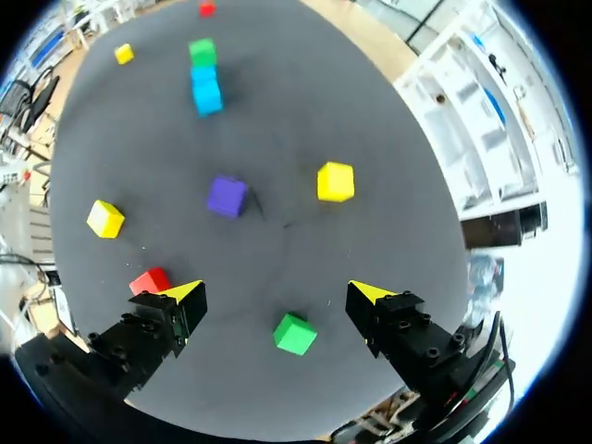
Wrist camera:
### Distance, the spot at pixel (235,215) to the spot at pixel (237,366)? I need it in m. No need to be exact.
0.17 m

### What's the camera depth reading for the loose green cube located at (295,333)? I need it in m. No need to be exact.
0.16 m

### The purple cube located at (226,196) and the spot at pixel (322,140): which is further from the camera?
the spot at pixel (322,140)

